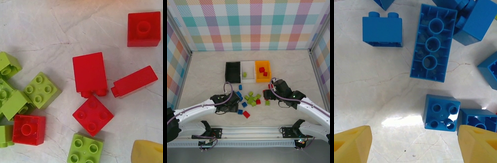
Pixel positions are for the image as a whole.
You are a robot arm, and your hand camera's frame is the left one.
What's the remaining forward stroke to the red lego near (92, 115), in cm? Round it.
Estimated 10 cm.
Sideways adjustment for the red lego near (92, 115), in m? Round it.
Looks like 0.04 m right.
